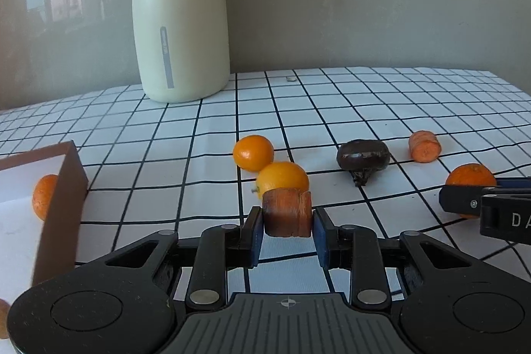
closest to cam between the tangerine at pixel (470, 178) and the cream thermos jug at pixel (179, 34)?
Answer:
The tangerine, by the look of it.
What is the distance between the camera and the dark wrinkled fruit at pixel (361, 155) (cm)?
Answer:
Roughly 21.6 cm from the viewpoint.
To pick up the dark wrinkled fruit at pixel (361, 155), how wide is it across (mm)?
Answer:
Best guess: 37 mm.
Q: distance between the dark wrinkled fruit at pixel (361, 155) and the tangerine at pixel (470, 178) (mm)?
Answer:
86 mm or so.
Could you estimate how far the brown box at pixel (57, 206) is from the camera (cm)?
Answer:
Somewhere near 14.3 cm.
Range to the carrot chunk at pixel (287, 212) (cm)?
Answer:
Estimated at 14.0 cm.
